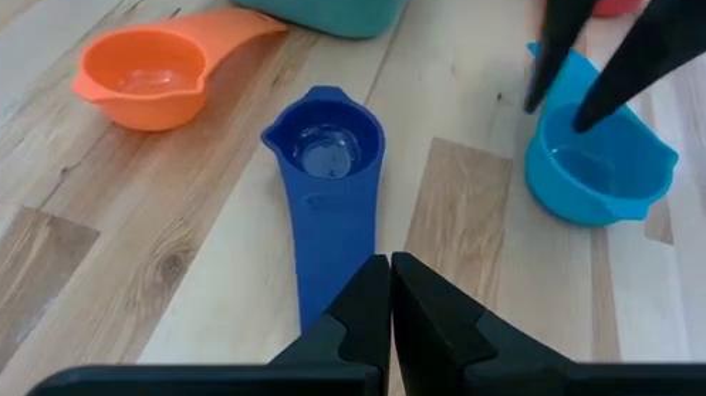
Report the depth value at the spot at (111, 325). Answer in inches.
7.2in
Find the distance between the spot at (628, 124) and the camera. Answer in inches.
9.4in
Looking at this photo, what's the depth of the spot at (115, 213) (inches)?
8.3in
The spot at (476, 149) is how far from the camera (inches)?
10.2in
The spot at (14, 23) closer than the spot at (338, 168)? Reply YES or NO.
NO
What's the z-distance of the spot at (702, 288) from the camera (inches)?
8.8in
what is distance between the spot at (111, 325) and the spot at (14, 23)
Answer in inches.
8.4in
